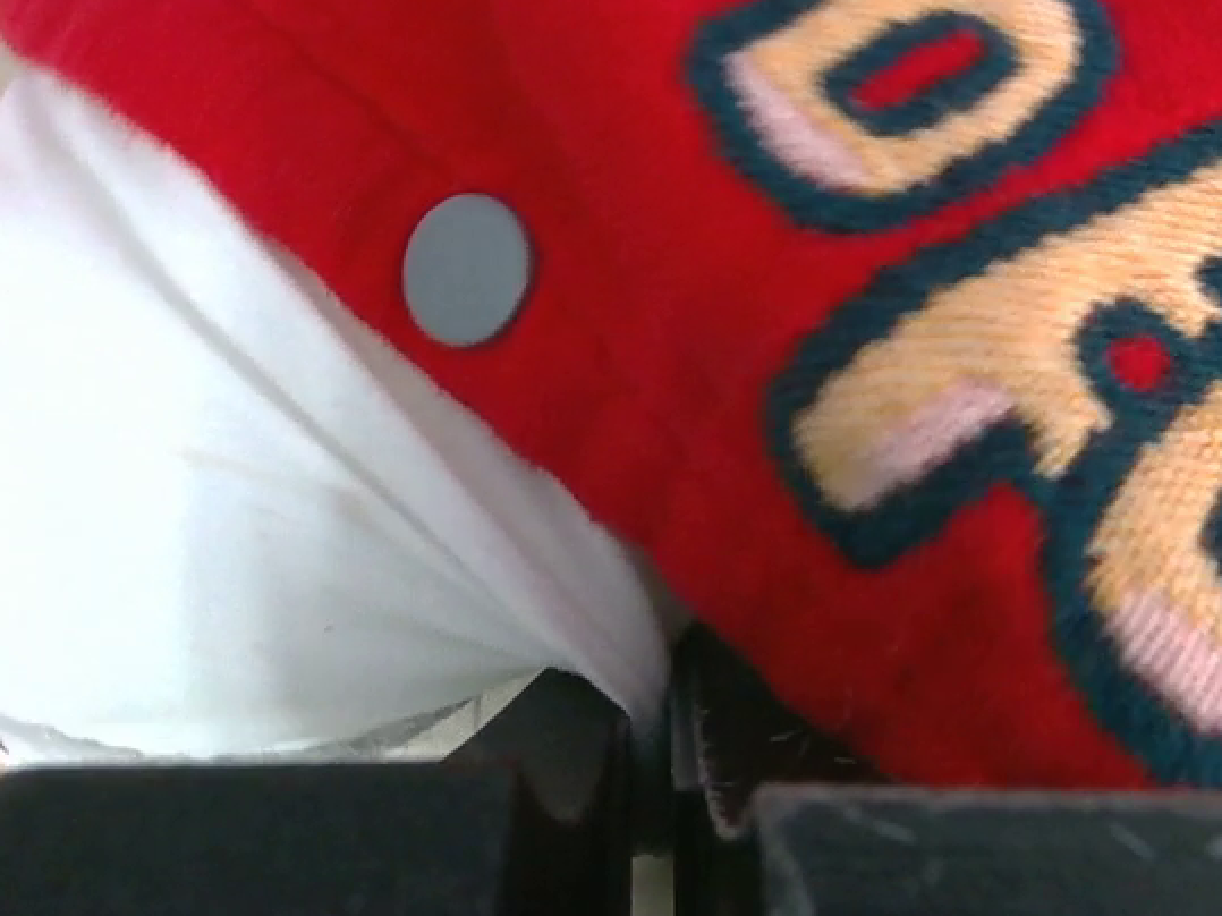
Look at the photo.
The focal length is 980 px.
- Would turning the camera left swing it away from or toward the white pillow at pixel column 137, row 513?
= toward
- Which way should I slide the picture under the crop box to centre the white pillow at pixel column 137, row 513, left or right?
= right
